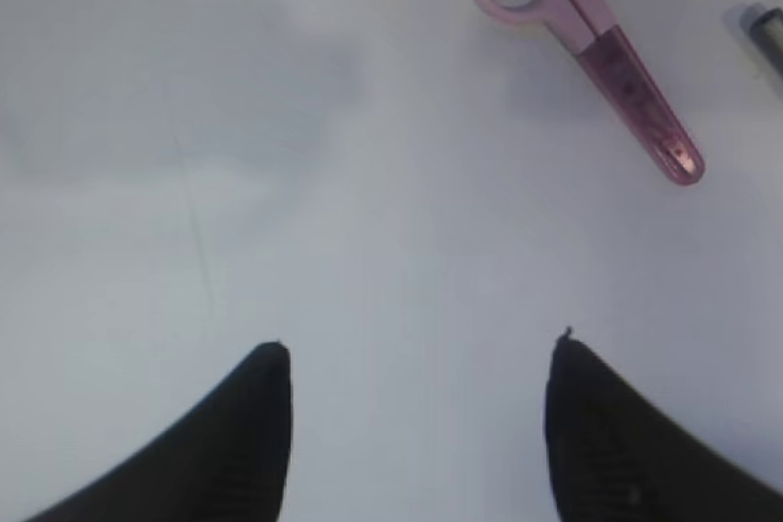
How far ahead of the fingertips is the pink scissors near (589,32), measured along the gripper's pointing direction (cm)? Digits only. 15.1
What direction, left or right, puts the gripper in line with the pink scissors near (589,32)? right
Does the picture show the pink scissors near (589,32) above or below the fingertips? above
